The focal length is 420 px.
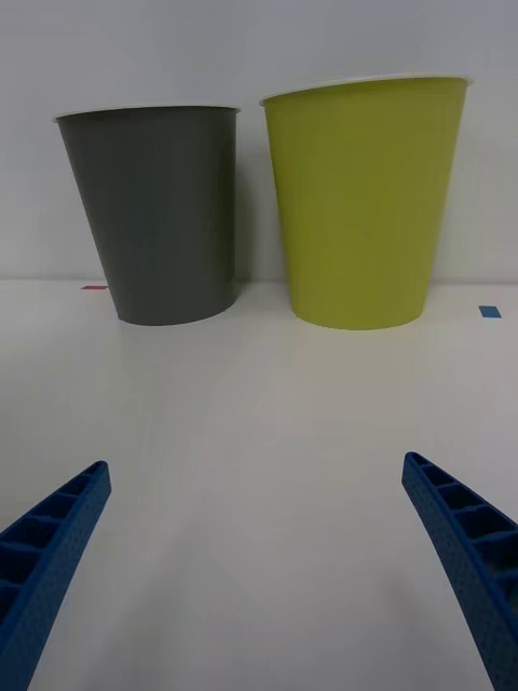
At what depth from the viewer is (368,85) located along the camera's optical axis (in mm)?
341

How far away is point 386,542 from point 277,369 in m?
0.20

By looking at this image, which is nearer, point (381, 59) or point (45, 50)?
point (381, 59)

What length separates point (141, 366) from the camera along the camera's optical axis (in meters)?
0.41

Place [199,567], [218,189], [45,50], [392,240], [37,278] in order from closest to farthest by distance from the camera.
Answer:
[199,567]
[392,240]
[218,189]
[45,50]
[37,278]

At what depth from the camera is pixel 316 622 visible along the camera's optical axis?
0.18 m

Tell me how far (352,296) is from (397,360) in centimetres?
8.7

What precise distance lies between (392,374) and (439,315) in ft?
0.52

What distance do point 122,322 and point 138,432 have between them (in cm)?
24.8

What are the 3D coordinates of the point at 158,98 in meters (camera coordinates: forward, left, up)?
(0.557, 0.132, 0.329)

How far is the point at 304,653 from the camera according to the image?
6.56 inches

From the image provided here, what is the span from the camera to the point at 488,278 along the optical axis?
57.1 centimetres

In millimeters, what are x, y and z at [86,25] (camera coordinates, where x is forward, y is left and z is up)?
(536, 218, 411)

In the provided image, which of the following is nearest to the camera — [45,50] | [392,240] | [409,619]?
[409,619]

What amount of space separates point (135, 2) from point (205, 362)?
45.9cm

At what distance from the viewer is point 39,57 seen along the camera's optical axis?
56.8 centimetres

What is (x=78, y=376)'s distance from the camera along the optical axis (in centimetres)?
40.1

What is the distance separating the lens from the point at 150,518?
0.24 meters

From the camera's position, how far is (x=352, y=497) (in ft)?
0.79

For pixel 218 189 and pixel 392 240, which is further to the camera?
pixel 218 189

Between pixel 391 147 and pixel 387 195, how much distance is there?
0.04 metres

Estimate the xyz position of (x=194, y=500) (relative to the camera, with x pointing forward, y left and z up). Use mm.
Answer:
(246, 37, -90)
